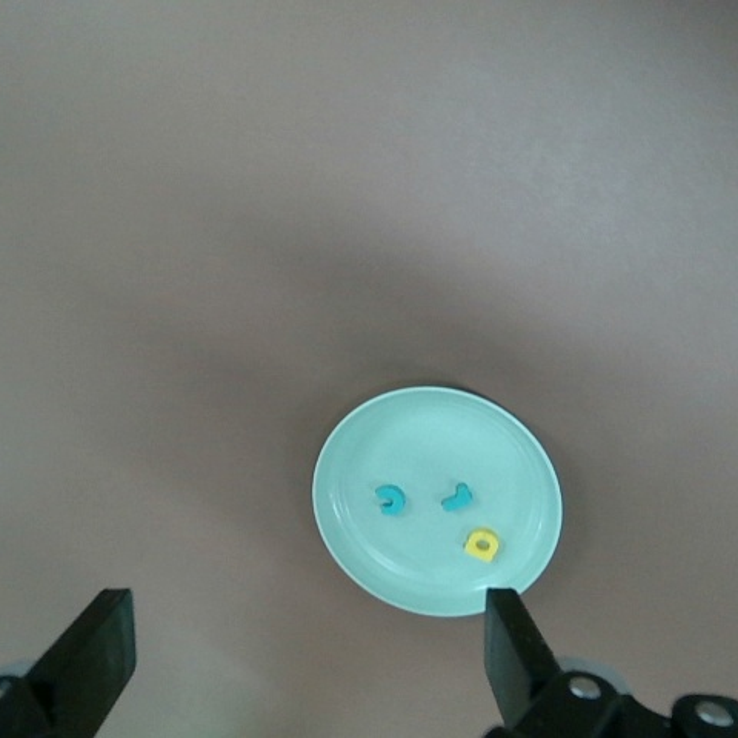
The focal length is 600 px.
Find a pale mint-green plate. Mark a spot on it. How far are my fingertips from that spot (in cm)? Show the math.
Where the fingertips would meet: at (311, 601), depth ≈ 16.4 cm
Pale mint-green plate: at (425, 442), depth ≈ 48.1 cm
Ahead = object depth − fingertip depth = 48.1 − 16.4 = 31.7 cm
Right of the fingertips ≈ 7.2 cm
Down from the fingertips ≈ -0.9 cm
Total distance = √(ahead² + right² + down²) = √(31.7² + 7.2² + (-0.9)²) = 32.5 cm
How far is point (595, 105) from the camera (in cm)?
40.0
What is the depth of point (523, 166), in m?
0.420
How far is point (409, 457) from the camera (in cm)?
48.8
